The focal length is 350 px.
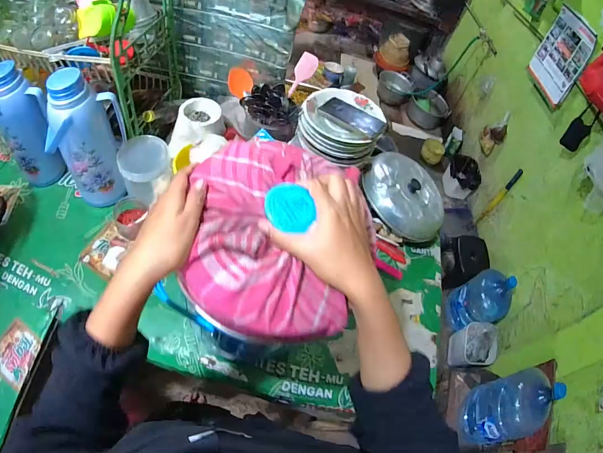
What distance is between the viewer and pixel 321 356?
72.2cm

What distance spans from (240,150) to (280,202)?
102mm

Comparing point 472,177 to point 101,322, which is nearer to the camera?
point 101,322

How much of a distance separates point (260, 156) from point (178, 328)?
439 millimetres

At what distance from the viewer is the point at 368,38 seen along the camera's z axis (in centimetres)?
289.4

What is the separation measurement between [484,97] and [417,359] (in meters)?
2.260

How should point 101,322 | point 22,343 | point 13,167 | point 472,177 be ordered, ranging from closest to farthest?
point 101,322
point 22,343
point 13,167
point 472,177

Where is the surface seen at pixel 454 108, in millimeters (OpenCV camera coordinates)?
(1252, -875, 2428)

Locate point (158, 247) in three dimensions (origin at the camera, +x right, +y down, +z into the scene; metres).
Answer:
(-0.142, 0.022, 0.323)

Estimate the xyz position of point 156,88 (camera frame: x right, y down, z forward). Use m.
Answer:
(-0.416, -0.408, 0.893)

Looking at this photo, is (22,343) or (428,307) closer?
(22,343)

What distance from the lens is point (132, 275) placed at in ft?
1.024

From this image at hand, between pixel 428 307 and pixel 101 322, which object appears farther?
pixel 428 307

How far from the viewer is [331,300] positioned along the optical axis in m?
0.373

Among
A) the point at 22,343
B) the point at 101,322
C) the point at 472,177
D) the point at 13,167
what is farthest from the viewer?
the point at 472,177

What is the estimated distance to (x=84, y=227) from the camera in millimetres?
722

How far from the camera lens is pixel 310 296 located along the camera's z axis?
0.374 meters

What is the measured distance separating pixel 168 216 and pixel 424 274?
739mm

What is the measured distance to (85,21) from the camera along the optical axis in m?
0.535

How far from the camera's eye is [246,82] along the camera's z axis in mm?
853

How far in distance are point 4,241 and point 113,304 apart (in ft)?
2.073

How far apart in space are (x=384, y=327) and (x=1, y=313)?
30.58 inches

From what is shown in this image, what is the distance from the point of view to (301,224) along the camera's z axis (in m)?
0.379
